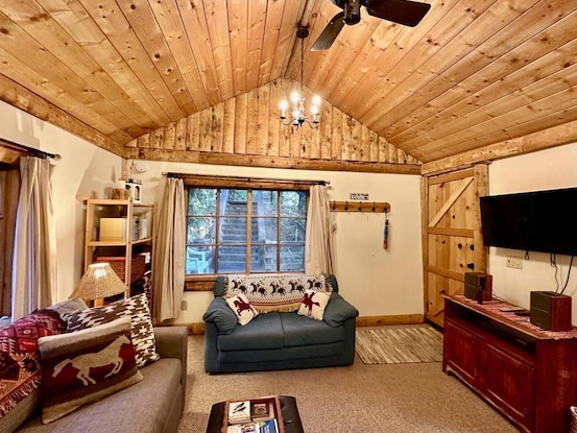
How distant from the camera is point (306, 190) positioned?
432 centimetres

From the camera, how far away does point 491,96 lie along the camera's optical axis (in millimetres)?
2594

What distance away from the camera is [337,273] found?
434 centimetres

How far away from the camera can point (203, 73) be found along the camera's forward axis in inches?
120

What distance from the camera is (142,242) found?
3619 millimetres

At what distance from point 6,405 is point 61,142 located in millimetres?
2056

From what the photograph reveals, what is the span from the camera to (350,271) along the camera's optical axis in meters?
4.37

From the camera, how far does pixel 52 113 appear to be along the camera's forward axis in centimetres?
247

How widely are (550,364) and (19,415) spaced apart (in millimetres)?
3219

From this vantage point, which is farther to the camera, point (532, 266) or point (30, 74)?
point (532, 266)

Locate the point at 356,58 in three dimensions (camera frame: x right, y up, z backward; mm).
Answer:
(710, 1642, -3002)

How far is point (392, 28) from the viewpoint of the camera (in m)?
2.41

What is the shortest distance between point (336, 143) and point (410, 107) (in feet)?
3.98

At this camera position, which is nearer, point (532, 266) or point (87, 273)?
point (87, 273)

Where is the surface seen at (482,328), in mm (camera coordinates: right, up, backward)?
(1786, -1021, -2673)

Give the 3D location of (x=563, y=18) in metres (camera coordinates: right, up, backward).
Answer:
(1.69, 1.22, -1.72)

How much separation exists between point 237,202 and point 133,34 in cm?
248

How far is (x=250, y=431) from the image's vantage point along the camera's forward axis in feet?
5.05

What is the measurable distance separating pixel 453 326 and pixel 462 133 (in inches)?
84.0

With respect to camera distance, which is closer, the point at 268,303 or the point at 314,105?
the point at 314,105

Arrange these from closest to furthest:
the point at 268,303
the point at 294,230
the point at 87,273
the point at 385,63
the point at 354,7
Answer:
the point at 354,7, the point at 87,273, the point at 385,63, the point at 268,303, the point at 294,230

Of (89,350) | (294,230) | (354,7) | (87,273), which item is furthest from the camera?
(294,230)

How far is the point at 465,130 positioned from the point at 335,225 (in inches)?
79.9
